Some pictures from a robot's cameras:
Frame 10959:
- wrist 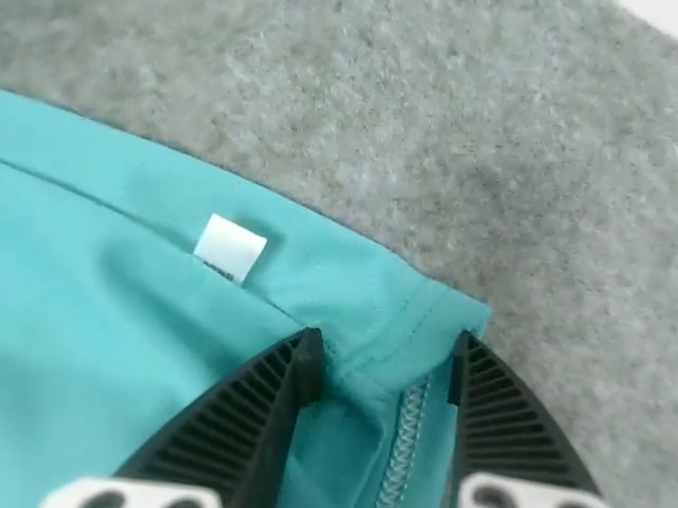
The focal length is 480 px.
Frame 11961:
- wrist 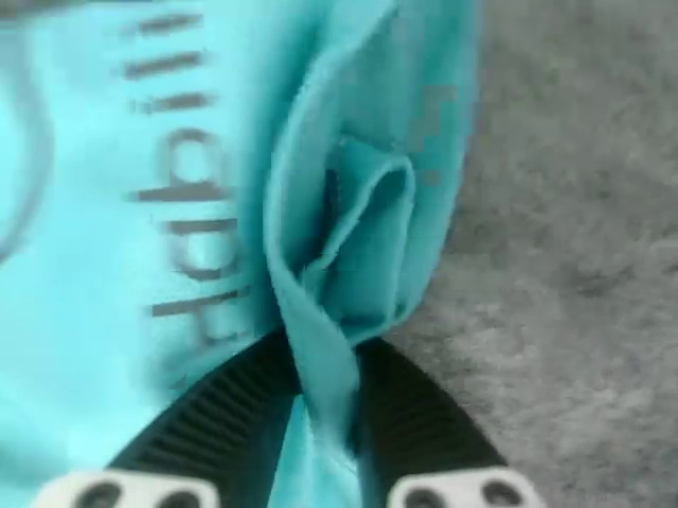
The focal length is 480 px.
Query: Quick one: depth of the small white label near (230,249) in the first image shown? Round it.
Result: It's about 0.12 m away.
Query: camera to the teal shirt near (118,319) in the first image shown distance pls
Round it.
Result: It's 0.12 m away.
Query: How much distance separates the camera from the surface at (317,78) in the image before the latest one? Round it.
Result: That's 0.14 m.
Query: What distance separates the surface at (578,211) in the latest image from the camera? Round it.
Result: I'd estimate 0.11 m.
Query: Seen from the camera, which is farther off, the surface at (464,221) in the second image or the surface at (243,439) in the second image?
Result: The surface at (464,221) in the second image sits farther back.
